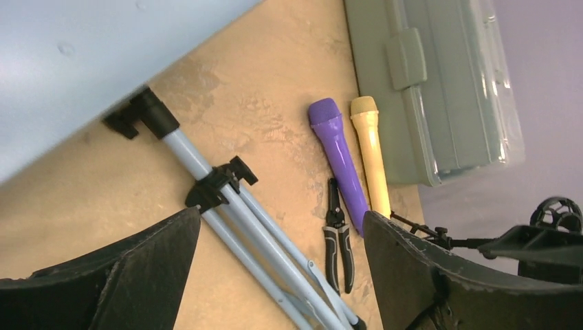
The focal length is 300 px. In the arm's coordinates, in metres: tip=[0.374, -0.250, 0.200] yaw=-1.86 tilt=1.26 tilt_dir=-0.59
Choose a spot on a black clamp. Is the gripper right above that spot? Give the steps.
Black clamp: pixel (205, 197)
Going straight down, the gripper lands at: (152, 234)
Gap right in the picture ≈ 0.032 m
Gap up in the picture ≈ 0.035 m
Picture right, in the arm's axes = (cos(yaw), sin(yaw)) = (cos(-1.86), sin(-1.86)) = (-0.285, -0.958)
Picture up, in the arm's axes = (-sin(yaw), cos(yaw)) = (0.958, -0.285)
Move = gap right × picture right + gap up × picture up = 0.032 × (-0.285, -0.958) + 0.035 × (0.958, -0.285) = (0.024, -0.041) m
New position = tip + move = (0.374, -0.250) + (0.024, -0.041) = (0.398, -0.291) m
Length of the move = √(0.024² + (-0.041)²) = 0.048 m
Lined up (within 0.02 m)? 0.048 ≥ 0.02, so no
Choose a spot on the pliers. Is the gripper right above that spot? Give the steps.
Pliers: pixel (335, 226)
Going straight down, the gripper lands at: (152, 234)
Gap right in the picture ≈ 0.261 m
Gap up in the picture ≈ 0.025 m
Picture right, in the arm's axes = (cos(yaw), sin(yaw)) = (cos(-1.86), sin(-1.86)) = (-0.285, -0.958)
Picture up, in the arm's axes = (-sin(yaw), cos(yaw)) = (0.958, -0.285)
Move = gap right × picture right + gap up × picture up = 0.261 × (-0.285, -0.958) + 0.025 × (0.958, -0.285) = (-0.050, -0.257) m
New position = tip + move = (0.374, -0.250) + (-0.050, -0.257) = (0.324, -0.507) m
Length of the move = √((-0.050)² + (-0.257)²) = 0.262 m
Lined up (within 0.02 m)? 0.262 ≥ 0.02, so no
